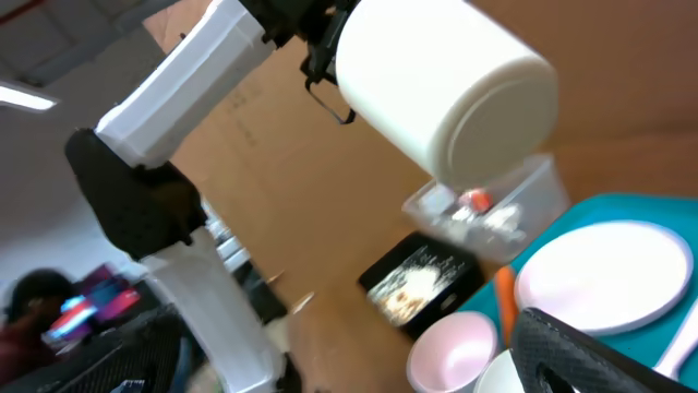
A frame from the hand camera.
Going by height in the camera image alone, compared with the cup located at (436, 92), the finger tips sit lower.
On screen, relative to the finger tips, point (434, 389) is lower.
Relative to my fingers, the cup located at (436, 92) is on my right.
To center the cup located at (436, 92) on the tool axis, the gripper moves 0.034 metres to the right and 0.051 metres up.
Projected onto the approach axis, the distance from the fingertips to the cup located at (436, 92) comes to 0.067 metres.
